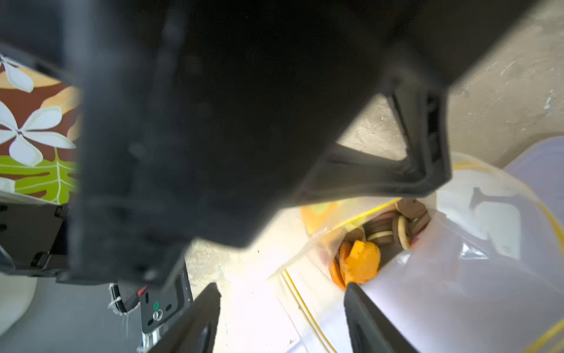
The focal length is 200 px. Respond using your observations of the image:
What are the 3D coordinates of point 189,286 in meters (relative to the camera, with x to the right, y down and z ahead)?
(-0.137, 0.154, 0.295)

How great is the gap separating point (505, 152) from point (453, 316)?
0.16 m

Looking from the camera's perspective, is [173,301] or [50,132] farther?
[50,132]

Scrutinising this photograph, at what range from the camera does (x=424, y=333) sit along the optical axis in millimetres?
178

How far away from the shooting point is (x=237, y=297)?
262mm

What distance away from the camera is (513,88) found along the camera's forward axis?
22.5cm

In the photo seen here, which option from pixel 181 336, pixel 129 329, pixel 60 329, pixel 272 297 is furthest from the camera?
pixel 60 329

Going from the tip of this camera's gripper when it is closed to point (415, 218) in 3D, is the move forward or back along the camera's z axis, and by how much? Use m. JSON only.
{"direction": "forward", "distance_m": 0.105}

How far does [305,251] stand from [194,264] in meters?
0.18

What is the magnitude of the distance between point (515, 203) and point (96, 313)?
60.5 centimetres

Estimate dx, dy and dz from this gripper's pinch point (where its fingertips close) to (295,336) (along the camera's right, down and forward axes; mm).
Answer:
(15, 114, 122)

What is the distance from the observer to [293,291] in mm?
237

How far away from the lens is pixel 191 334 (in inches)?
2.51

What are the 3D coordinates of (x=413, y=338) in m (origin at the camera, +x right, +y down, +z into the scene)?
(0.121, 0.137, 0.179)

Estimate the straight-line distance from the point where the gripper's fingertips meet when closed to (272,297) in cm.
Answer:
17.4

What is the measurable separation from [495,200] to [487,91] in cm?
12.9

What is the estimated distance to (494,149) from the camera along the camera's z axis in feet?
0.69

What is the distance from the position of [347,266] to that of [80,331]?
478 millimetres

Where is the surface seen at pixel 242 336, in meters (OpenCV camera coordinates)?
(-0.046, 0.182, 0.241)

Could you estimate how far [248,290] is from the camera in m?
0.26

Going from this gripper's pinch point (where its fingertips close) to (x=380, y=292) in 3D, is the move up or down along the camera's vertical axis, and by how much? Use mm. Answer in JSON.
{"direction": "down", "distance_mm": 60}

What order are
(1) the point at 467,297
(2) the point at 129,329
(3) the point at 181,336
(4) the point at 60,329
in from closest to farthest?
1. (3) the point at 181,336
2. (1) the point at 467,297
3. (2) the point at 129,329
4. (4) the point at 60,329

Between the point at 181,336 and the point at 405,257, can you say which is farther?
the point at 405,257

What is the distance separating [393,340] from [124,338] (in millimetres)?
414

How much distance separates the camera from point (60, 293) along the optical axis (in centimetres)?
40.9

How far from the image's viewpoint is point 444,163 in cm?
7.6

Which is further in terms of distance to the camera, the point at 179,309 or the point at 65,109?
the point at 65,109
